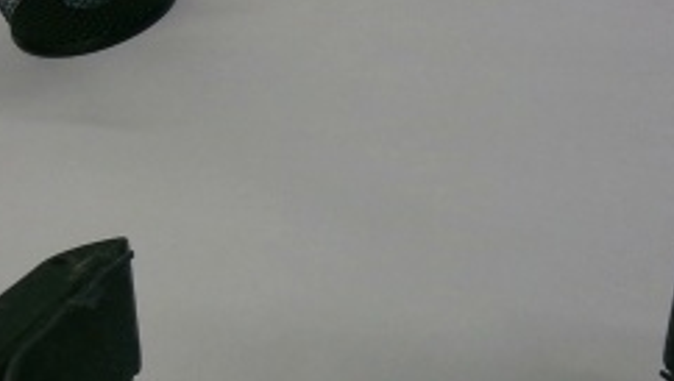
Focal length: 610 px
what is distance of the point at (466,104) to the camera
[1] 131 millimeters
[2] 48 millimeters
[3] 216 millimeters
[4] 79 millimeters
3
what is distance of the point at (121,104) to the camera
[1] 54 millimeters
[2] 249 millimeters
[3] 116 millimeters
2
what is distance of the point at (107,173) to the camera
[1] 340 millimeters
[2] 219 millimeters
2
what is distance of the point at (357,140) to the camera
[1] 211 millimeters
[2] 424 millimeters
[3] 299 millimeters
1
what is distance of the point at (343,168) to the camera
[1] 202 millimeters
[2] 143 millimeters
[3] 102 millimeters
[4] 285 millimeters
1
